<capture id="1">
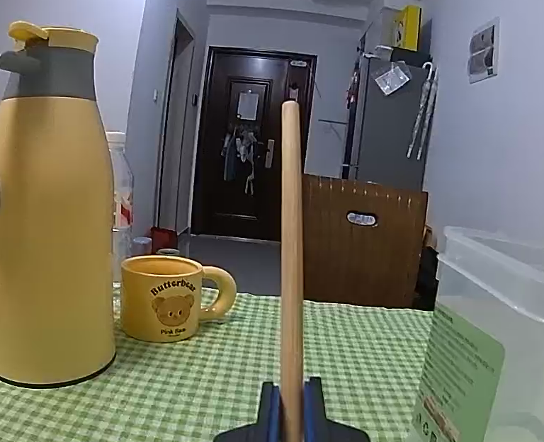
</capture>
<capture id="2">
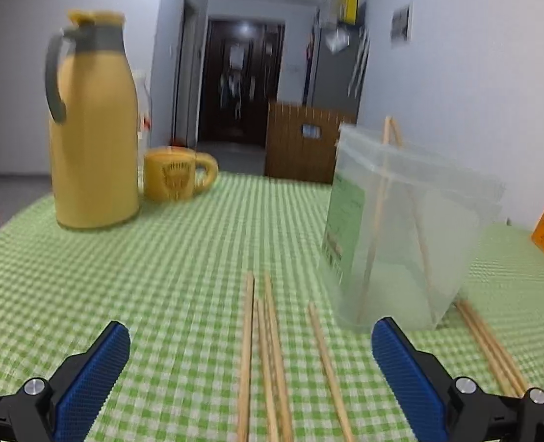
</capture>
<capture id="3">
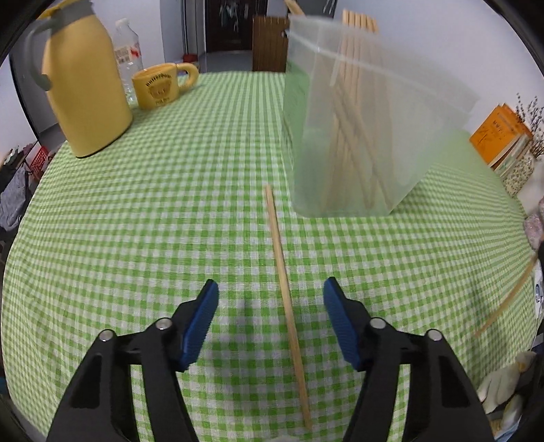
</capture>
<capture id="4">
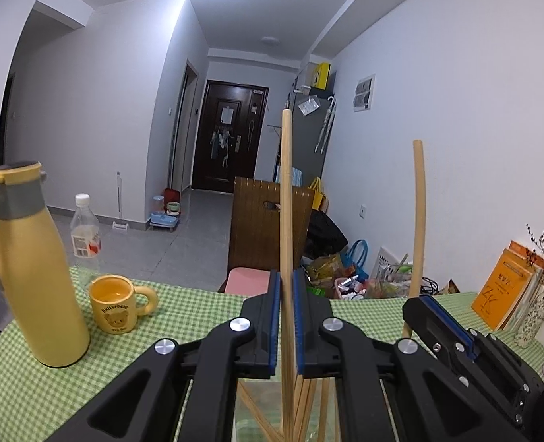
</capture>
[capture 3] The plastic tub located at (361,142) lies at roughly 133 mm from the camera.
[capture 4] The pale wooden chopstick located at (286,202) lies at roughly 136 mm from the camera.
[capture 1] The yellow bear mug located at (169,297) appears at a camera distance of 455 mm.
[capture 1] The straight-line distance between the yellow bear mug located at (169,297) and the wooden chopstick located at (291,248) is 339 mm.
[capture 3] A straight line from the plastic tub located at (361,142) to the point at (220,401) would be 223 mm long.
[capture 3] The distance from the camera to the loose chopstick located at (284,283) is 172 mm.
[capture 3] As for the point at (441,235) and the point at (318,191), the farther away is the point at (441,235).
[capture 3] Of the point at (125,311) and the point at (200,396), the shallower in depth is the point at (200,396).
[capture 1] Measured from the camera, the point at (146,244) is 2939 mm away.
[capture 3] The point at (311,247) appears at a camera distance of 200 mm.
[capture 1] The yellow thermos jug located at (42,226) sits 317 mm from the camera.
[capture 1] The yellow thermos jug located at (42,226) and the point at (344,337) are 376 mm apart.
